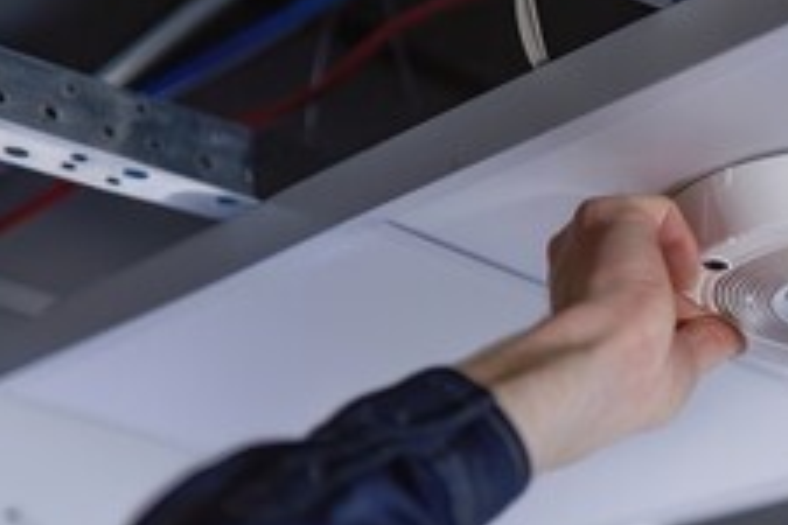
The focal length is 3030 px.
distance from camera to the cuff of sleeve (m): 1.51
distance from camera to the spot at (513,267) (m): 1.79
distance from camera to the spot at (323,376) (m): 1.98
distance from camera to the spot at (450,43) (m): 2.04
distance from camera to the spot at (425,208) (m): 1.69
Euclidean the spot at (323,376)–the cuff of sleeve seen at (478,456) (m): 0.49
